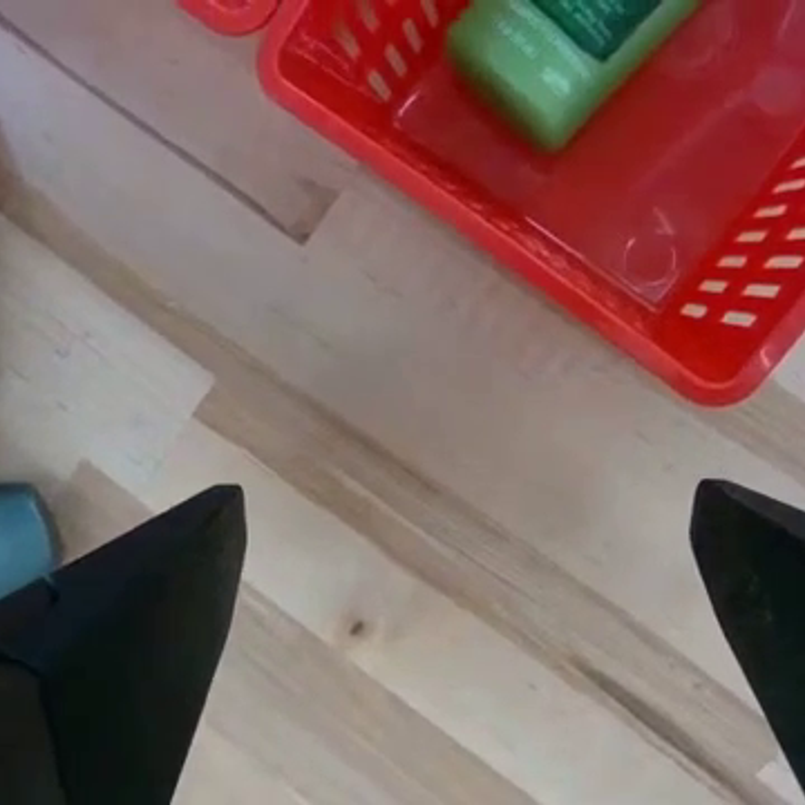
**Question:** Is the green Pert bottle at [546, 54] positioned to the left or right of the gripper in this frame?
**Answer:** Right!

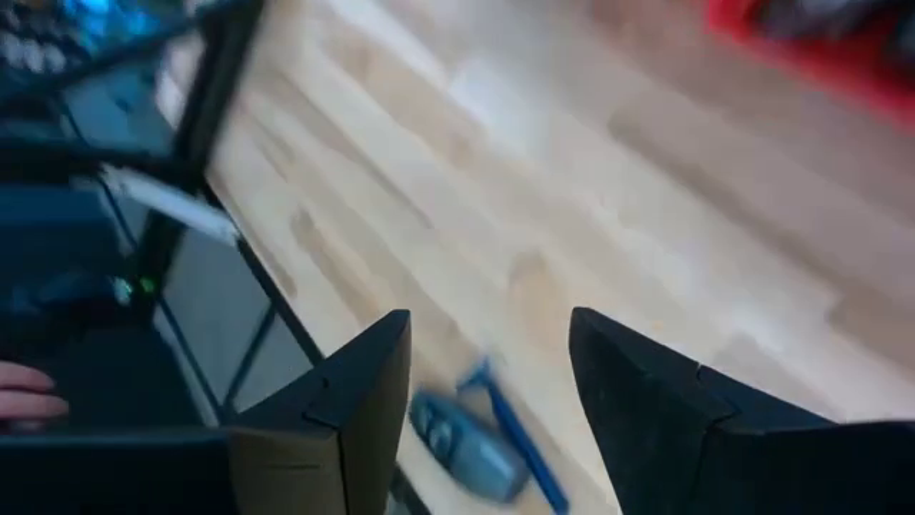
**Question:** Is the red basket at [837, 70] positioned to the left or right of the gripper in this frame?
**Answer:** Right!

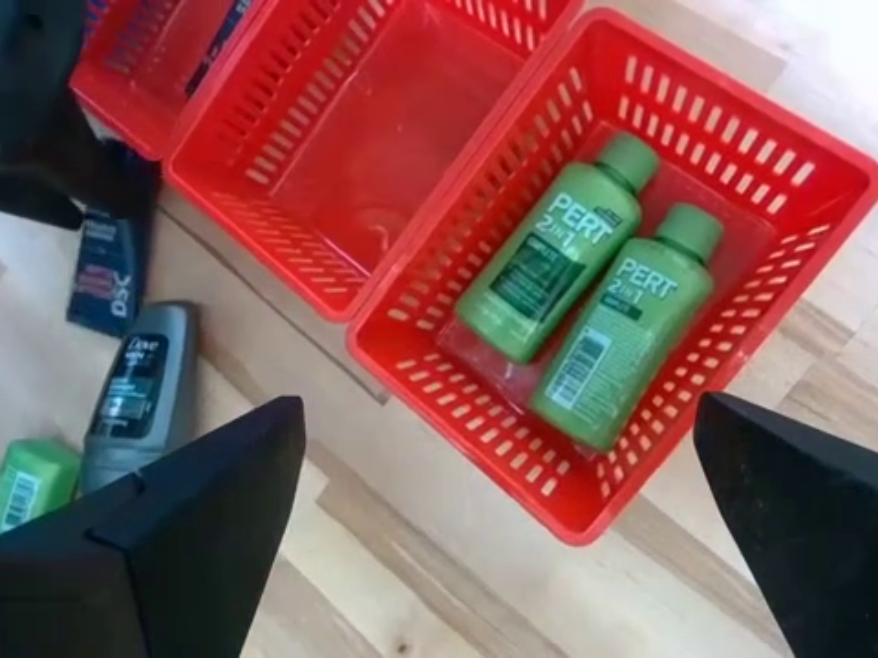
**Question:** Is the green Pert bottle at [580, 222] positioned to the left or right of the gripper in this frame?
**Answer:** Right!

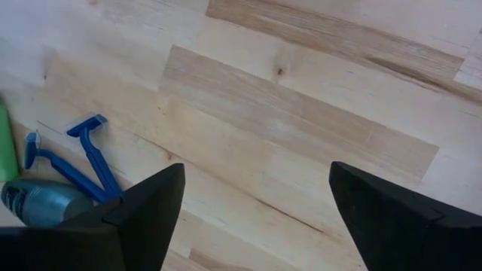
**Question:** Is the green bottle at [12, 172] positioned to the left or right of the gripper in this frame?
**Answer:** Left!

